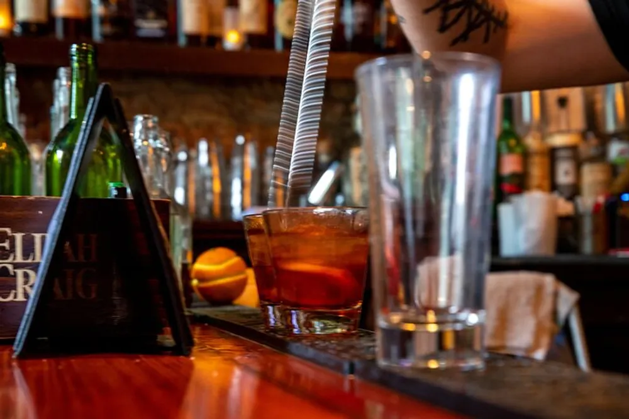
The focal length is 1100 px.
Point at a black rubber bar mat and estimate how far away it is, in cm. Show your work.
Location: (292, 345)
Opposite edges: (190, 310), (374, 359)
Span in the image = √((374 - 190)² + (359 - 310)²) = 190 px
True span ≈ 11.5 cm
Distance from the camera = focal length × true span / span in the image = 1100 × 11.5 / 190 = 66.6 cm
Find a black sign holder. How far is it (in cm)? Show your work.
Location: (70, 210)
Opposite edges: (87, 351), (104, 83)
Span in the image = √((104 - 87)² + (351 - 83)²) = 269 px
True span ≈ 16.7 cm
Distance from the camera = focal length × true span / span in the image = 1100 × 16.7 / 269 = 68.3 cm
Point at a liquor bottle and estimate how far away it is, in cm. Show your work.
Location: (72, 133)
Opposite edges: (80, 44), (82, 196)
Span in the image = √((82 - 80)² + (196 - 44)²) = 152 px
True span ≈ 11.9 cm
Distance from the camera = focal length × true span / span in the image = 1100 × 11.9 / 152 = 86.1 cm
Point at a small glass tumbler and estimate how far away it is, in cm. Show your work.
Location: (429, 203)
Opposite edges: (426, 52), (429, 366)
Span in the image = √((429 - 426)² + (366 - 52)²) = 314 px
True span ≈ 16.5 cm
Distance from the camera = focal length × true span / span in the image = 1100 × 16.5 / 314 = 57.8 cm
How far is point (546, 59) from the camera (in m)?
1.077
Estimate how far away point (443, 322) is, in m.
0.571
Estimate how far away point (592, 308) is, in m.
1.951
